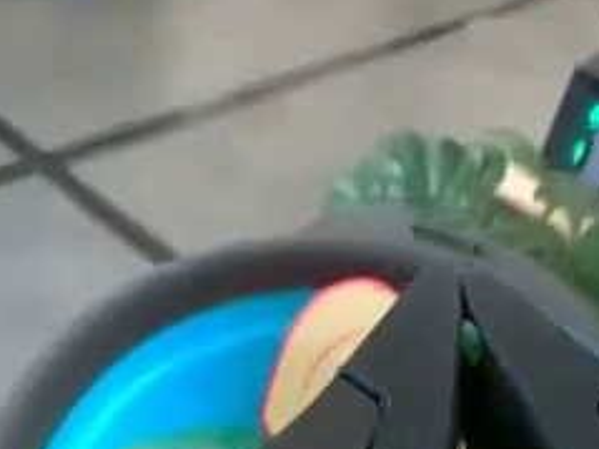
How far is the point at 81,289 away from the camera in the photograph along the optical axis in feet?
5.93

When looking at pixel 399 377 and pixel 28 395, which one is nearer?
pixel 399 377

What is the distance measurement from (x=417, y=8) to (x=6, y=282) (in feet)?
8.21

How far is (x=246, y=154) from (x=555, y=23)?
2224 millimetres

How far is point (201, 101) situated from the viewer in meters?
2.59

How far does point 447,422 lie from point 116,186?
213.3cm

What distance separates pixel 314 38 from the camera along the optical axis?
318.0 centimetres

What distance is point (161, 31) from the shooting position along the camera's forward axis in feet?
9.67

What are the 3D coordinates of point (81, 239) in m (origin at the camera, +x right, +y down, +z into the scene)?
(-0.500, 0.032, 1.946)

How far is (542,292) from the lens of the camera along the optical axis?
26.2cm

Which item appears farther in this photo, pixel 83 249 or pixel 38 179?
pixel 38 179

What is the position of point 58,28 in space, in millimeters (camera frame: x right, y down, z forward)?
(-809, -666, 2807)

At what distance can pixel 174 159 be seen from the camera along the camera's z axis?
2310mm

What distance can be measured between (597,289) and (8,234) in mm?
1779

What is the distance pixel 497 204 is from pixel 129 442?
18.5 cm

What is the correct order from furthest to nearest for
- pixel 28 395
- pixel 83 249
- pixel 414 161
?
pixel 83 249
pixel 414 161
pixel 28 395

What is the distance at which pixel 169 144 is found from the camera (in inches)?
93.16

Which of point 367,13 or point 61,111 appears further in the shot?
point 367,13

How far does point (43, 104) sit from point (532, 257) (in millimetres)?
2301

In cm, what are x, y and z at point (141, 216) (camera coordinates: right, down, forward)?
(-38.5, -2.2, 206.0)

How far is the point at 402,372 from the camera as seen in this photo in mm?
77

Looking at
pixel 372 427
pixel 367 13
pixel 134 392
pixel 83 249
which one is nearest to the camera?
pixel 372 427

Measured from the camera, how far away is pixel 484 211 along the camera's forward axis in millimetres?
330
